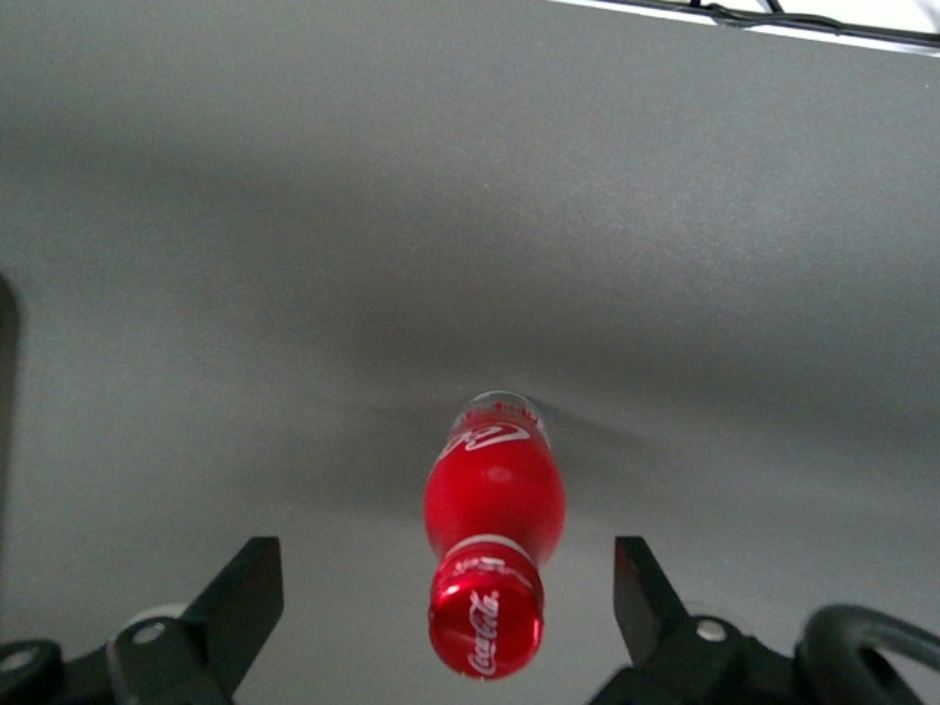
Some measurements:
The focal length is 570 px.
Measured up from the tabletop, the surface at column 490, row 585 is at 182 mm.
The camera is 305 mm above the tabletop.
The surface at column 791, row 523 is 0 mm above the tabletop.
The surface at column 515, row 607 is 182 mm above the tabletop.
